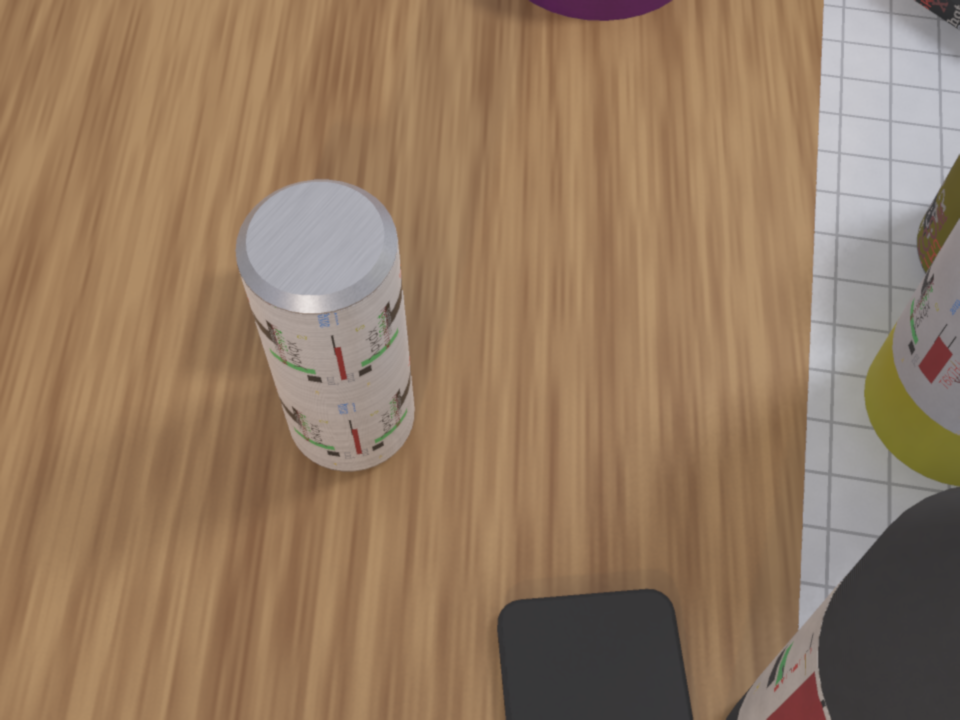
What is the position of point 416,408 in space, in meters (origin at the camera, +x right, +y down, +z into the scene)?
(-0.027, 0.021, 0.505)

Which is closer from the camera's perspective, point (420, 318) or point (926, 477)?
point (926, 477)

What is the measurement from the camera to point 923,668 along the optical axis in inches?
9.92

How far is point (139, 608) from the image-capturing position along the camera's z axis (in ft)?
1.52

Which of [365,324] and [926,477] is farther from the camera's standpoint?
[926,477]

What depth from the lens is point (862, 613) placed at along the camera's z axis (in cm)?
27.1

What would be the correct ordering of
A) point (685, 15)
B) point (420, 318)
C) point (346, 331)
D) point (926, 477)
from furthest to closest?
point (685, 15) > point (420, 318) > point (926, 477) > point (346, 331)

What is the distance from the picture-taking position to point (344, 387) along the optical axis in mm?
422

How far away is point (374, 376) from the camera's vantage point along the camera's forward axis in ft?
1.39

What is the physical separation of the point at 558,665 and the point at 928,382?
0.578ft

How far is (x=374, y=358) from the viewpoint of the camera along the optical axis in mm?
414

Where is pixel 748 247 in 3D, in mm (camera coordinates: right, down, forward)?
(124, -52, 545)

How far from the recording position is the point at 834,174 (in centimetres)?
56.5

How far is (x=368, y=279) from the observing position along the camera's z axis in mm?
379

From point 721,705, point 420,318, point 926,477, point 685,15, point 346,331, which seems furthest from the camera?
point 685,15

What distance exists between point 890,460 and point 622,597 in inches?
5.19

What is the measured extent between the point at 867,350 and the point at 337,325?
0.26 m

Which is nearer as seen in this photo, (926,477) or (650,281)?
(926,477)

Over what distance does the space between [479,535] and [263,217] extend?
0.16 m

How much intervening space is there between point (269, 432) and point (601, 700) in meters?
0.17

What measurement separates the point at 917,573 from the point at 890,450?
0.816 ft

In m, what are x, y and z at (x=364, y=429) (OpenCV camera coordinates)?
(-0.044, 0.027, 0.455)

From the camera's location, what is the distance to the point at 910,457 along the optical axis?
0.49 m
